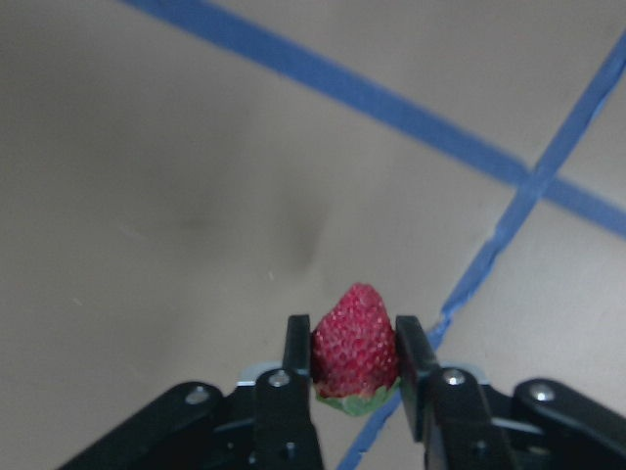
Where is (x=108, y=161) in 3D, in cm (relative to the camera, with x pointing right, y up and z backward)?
(-6.8, 2.3, -14.5)

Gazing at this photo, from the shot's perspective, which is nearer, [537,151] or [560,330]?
[537,151]

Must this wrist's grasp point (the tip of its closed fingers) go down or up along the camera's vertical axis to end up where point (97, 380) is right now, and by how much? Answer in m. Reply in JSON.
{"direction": "down", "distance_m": 0.021}

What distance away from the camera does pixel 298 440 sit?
0.083m

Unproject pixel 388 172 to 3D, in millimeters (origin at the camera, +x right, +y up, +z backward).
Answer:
(23, 21, -158)

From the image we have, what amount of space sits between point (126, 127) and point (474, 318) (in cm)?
15.1

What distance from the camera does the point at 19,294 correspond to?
163 millimetres

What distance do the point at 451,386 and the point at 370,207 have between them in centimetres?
7.2

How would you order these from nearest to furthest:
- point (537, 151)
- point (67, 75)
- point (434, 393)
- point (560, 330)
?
point (434, 393) < point (67, 75) < point (537, 151) < point (560, 330)

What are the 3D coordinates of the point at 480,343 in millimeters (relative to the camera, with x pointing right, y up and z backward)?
(70, -48, -199)

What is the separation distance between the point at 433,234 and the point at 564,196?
0.051 metres

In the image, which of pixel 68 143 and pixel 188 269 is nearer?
pixel 68 143

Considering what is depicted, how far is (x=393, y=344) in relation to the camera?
0.149 metres

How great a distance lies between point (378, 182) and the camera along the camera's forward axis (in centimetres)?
15.9

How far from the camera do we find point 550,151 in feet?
0.530

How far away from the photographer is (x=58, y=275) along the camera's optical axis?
16.2 cm

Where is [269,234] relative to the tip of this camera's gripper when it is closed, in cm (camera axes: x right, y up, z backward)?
(-3.0, 3.8, -0.4)

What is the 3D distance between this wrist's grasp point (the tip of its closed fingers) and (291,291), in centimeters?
3.2

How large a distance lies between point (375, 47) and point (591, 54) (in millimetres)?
72

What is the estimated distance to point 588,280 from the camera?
0.625 feet

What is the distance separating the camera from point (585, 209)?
0.174 m

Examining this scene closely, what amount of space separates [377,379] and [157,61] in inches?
4.55

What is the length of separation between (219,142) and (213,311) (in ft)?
0.218

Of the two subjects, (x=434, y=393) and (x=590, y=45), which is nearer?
(x=434, y=393)

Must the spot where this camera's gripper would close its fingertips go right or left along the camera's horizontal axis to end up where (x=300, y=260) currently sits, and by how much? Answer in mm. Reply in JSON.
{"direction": "left", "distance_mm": 19}

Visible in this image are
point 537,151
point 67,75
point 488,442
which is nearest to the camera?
point 488,442

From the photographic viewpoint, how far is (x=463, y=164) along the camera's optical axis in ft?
0.525
